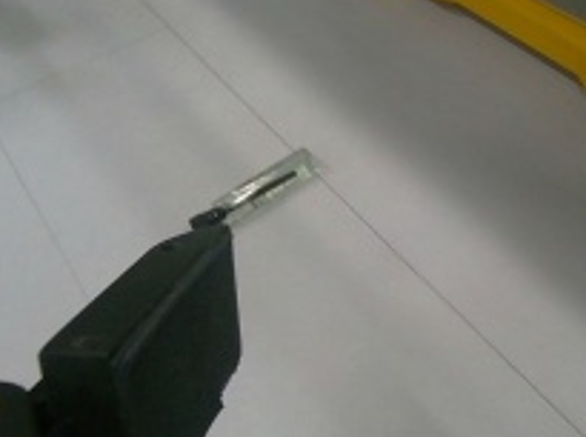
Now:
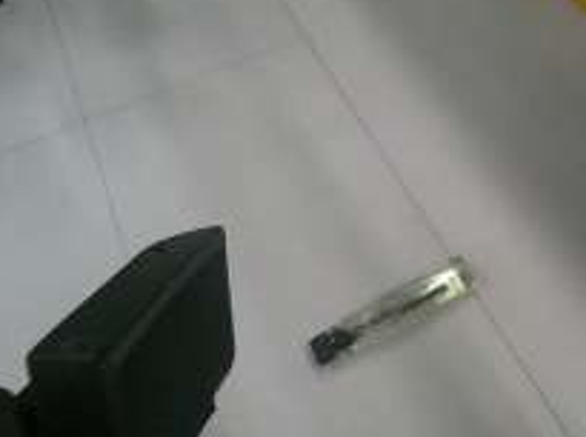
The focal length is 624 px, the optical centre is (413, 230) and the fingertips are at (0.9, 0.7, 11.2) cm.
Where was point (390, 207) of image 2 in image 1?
[246, 128]
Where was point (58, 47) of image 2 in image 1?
out of view
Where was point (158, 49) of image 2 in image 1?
[42, 49]
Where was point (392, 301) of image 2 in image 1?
[253, 187]
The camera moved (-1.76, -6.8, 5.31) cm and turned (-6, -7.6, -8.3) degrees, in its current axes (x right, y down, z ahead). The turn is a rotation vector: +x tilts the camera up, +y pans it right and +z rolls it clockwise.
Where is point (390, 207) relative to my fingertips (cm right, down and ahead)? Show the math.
Same point in image 1: (246, 128)
Lens distortion: small
Corrected for the turn = (246, 128) rotated by (6, 7.6, 8.3) degrees = (350, 46)
Parallax in y = 46 - 207 = -161 px
Pixels from centre = 46 - 230 = -184 px
Depth = (focal length * move down - pixels from centre * move ahead) / parallax = (624 * (-6.8) - (-184) * 5.31) / (-161) = (-4243.2 - (-977.04)) / (-161) = -3266.16 / (-161) = 20.3 cm
Right of the camera = (x - centre x) * depth / focal length = (390 - 413) * 20.3 / 624 = -0.7 cm
Down from the camera = (y - centre y) * depth / focal length = (207 - 230) * 20.3 / 624 = -0.7 cm
From the fingertips = (right, down, depth) - fingertips = (-0.7, -0.7, 20.3) - (0.9, 0.7, 11.2) = (-1.6, -1.4, 9.1) cm
If I closed now, would that point be between the fingertips? no
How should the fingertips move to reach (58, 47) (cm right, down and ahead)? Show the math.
Same point in image 1: out of view, so can't triangulate
Depth by eye ≈ 26.1 cm
Right of the camera ≈ -15.0 cm
Down from the camera ≈ -7.8 cm
From the fingertips = (right, down, depth) - fingertips = (-15.0, -7.8, 26.1) - (0.9, 0.7, 11.2) = (-15.9, -8.5, 14.9) cm
If I closed now, would that point be between the fingertips? no
